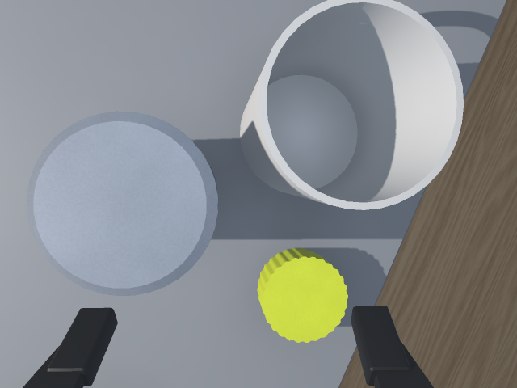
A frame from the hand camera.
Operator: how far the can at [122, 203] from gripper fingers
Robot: 0.055 meters
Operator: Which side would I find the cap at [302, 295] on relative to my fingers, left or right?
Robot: right
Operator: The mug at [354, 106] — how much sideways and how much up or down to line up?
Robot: right by 0.070 meters, then up by 0.007 meters
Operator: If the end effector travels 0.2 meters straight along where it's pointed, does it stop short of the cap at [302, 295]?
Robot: no
